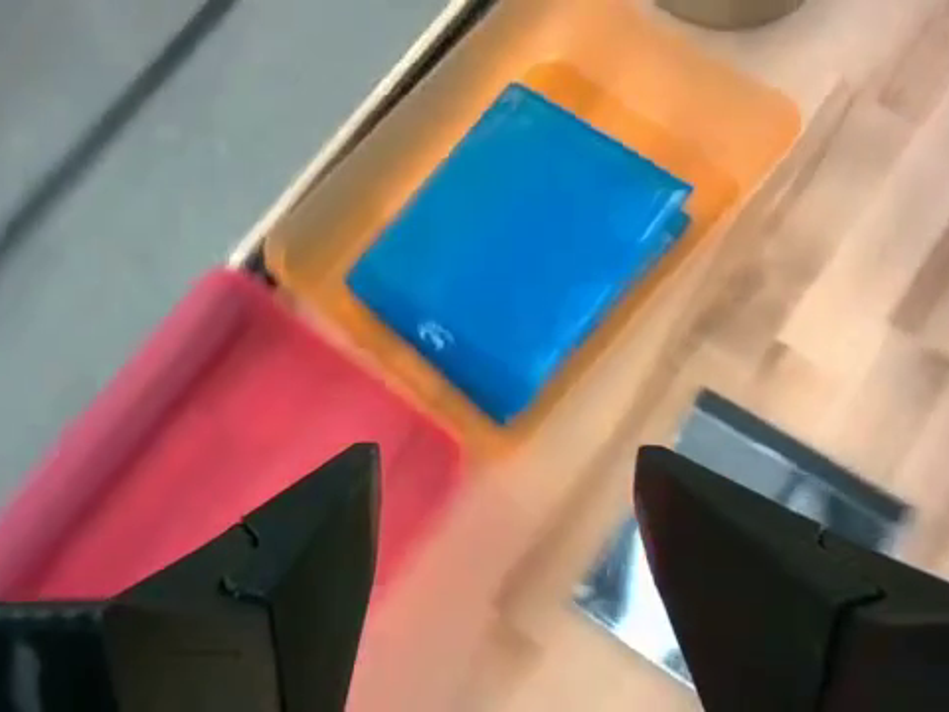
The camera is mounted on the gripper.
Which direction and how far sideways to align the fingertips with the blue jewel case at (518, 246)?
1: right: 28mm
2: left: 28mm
1: right: 28mm
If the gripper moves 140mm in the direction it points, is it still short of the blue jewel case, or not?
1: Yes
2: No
1: Yes
